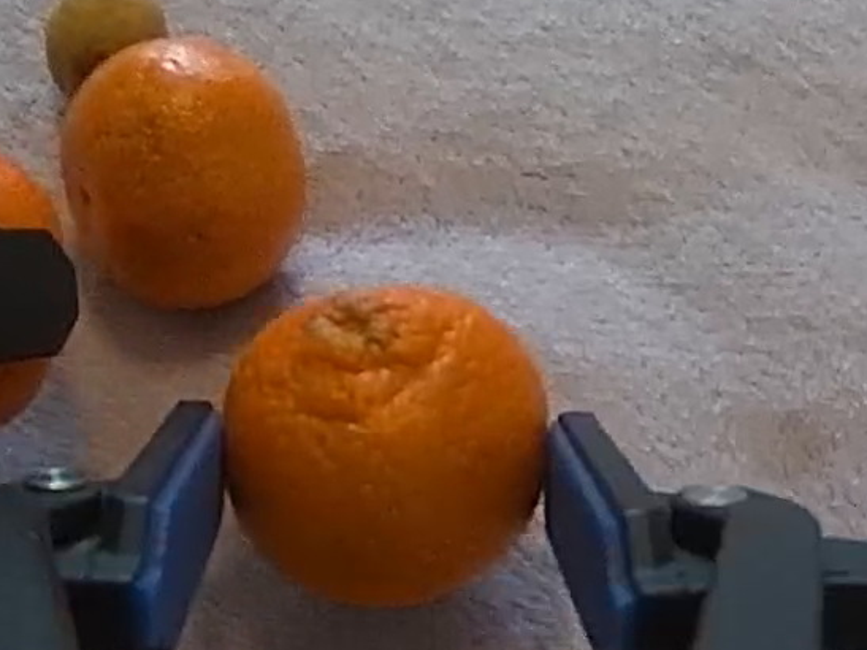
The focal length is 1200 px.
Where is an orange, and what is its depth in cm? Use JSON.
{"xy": [384, 422], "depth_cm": 13.1}
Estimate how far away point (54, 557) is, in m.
0.089
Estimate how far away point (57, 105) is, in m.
0.243
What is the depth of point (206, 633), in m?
0.176
